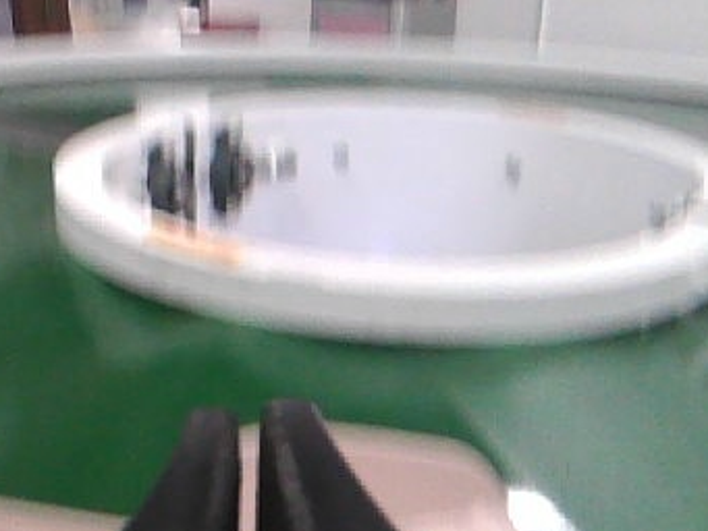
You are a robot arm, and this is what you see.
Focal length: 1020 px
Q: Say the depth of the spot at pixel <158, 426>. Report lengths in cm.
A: Depth: 53.2 centimeters.
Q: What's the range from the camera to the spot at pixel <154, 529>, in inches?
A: It's 3.5 inches away.
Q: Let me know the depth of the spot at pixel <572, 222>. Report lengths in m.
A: Somewhere near 1.122 meters.
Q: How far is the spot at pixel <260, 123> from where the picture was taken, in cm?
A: Looks like 114.1 centimeters.
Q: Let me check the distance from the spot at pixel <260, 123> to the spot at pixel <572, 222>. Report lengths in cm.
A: They're about 35.3 centimeters apart.
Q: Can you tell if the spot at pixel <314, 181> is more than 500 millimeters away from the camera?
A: yep
